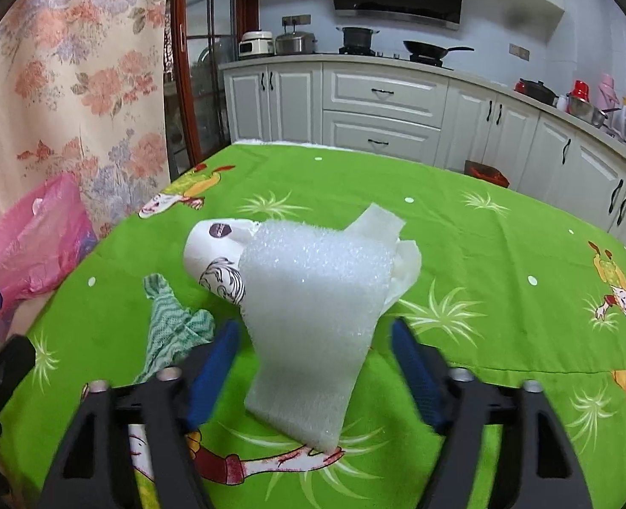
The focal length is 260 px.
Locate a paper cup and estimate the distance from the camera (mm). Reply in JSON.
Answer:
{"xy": [215, 256], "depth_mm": 143}

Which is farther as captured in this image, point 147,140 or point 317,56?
point 317,56

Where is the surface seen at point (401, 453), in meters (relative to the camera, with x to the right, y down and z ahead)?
(0.045, 0.100, 0.099)

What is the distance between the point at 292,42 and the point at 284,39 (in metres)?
0.075

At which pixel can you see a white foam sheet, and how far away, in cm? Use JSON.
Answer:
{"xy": [313, 315], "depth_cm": 8.7}

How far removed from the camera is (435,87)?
1117mm

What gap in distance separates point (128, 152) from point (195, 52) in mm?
1648

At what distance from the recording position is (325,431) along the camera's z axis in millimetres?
103

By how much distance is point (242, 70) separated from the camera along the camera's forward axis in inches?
56.39

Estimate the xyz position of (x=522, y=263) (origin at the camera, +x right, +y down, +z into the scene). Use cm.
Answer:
(20.2, 0.8, 19.4)

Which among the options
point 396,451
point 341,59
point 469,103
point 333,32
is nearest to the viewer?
point 396,451

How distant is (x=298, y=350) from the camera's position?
0.096m

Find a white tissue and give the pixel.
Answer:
(398, 256)

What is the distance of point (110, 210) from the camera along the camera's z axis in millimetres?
439

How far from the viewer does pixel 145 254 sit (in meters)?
0.213

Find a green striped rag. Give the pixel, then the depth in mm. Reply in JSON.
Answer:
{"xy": [173, 320], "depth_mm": 125}

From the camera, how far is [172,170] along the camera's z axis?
2.080ft

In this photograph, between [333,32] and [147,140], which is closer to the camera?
[147,140]

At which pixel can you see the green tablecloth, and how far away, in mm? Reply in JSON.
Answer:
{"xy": [483, 252], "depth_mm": 207}

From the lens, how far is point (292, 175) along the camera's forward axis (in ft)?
1.040

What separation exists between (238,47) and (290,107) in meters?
0.736

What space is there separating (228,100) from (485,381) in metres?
2.065
